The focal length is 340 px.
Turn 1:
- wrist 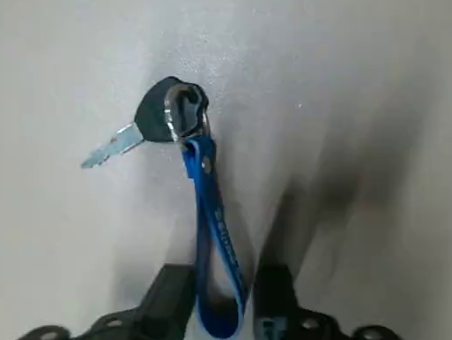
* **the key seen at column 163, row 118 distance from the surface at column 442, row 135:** 5.1 inches
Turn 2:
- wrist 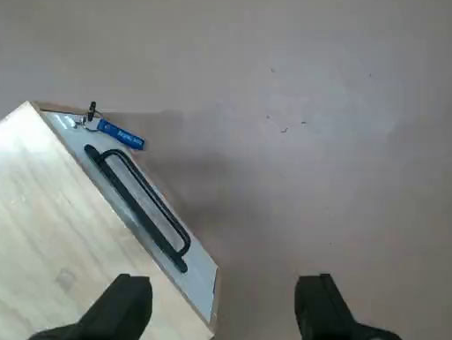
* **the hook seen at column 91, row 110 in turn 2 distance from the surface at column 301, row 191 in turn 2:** 14.2 inches
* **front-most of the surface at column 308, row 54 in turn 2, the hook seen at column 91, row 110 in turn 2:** the hook seen at column 91, row 110 in turn 2
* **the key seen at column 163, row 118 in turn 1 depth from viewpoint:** 5.9 inches
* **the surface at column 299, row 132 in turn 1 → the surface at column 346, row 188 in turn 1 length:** 1.4 inches
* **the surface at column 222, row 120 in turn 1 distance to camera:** 6.3 inches
